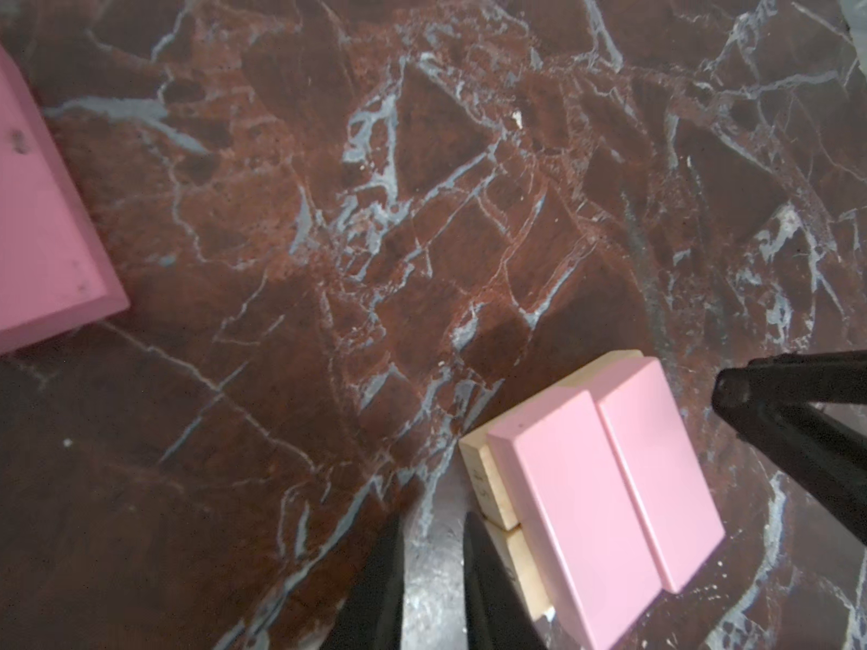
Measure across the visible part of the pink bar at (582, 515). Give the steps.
Physical size ≈ 3.2 cm
Opposite edges: (525, 538), (629, 498)
Size in the image = √((629 − 525)² + (538 − 498)²) = 111 px
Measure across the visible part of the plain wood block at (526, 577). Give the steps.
Physical size ≈ 2.8 cm
Opposite edges: (504, 530), (544, 613)
Size in the image = √((544 − 504)² + (613 − 530)²) = 92 px
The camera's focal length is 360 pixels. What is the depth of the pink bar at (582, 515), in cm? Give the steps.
Distance = focal length × physical size ÷ size in the image = 360 × 3.2 ÷ 111 = 10.4 cm
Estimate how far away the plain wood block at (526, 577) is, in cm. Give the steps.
Distance = focal length × physical size ÷ size in the image = 360 × 2.8 ÷ 92 = 11.0 cm
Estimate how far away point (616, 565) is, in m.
0.10
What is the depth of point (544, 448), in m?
0.10
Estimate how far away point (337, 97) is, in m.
0.12
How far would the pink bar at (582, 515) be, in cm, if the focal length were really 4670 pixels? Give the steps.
Distance = focal length × physical size ÷ size in the image = 4670 × 3.2 ÷ 111 = 134.6 cm
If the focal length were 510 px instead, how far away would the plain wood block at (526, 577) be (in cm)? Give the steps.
Distance = focal length × physical size ÷ size in the image = 510 × 2.8 ÷ 92 = 15.5 cm
